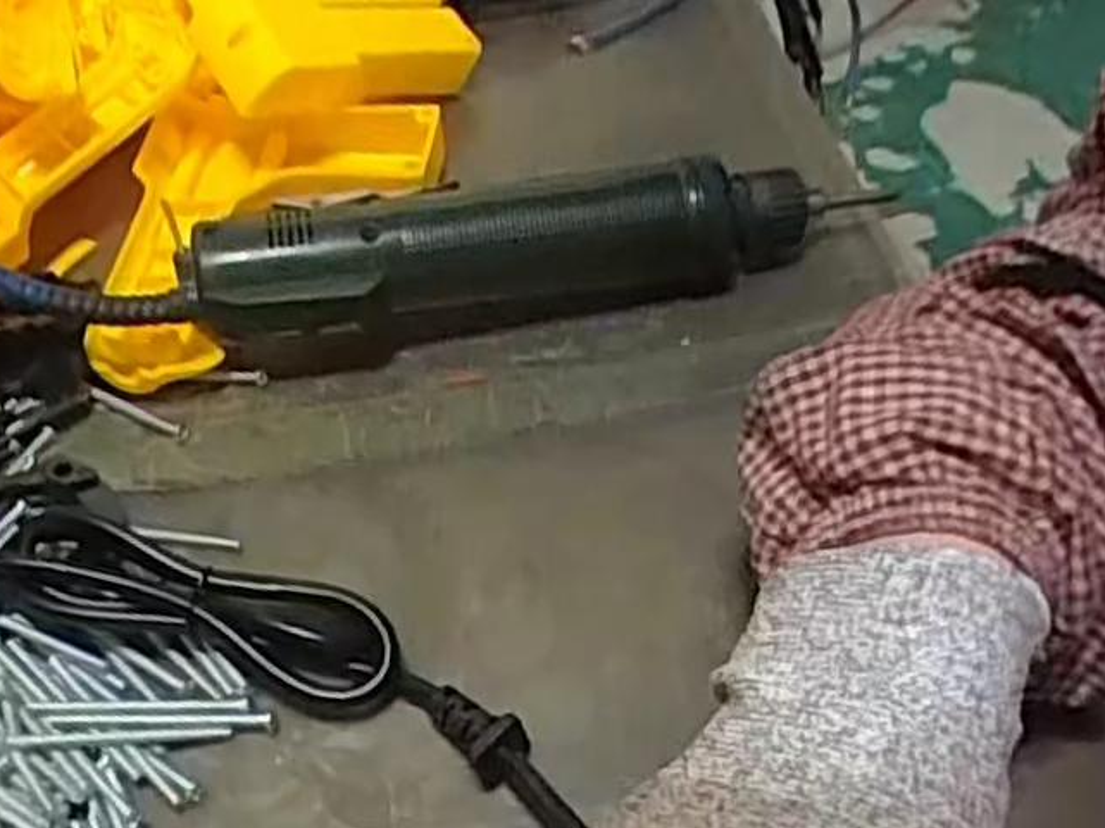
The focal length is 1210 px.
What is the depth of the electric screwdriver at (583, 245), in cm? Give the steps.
Edge pixels: (192, 289), (896, 197)
True size parallel to the image plane ~ 25.4 cm
Size in pixels = sqrt((896 - 192)**2 + (289 - 197)**2) = 710 px
Depth = focal length * true size / size in pixels = 1210 * 25.4 / 710 = 43.3 cm
